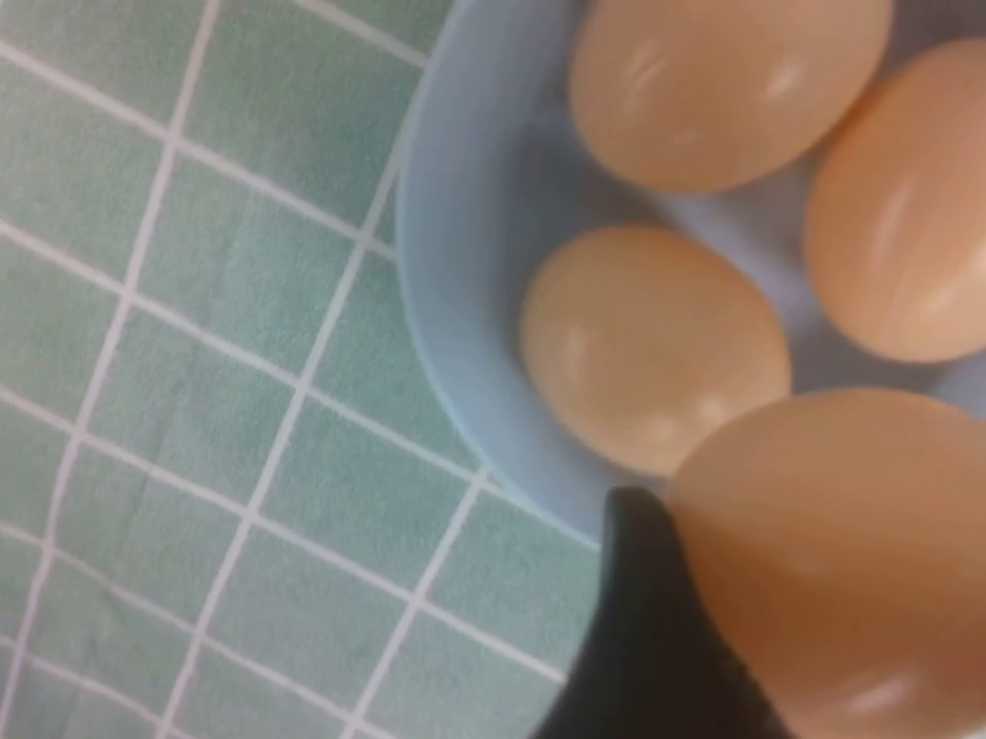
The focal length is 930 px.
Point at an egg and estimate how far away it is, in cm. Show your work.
Location: (697, 96)
Opposite edges: (569, 95), (857, 95)
Span in the image = 857 − 569 = 288 px
Real span ≈ 4.6 cm
Depth = focal length × real span ÷ span in the image = 930 × 4.6 ÷ 288 = 14.9 cm
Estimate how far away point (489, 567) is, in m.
0.232
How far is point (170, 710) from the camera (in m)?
0.271
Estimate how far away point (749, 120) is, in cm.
14.8
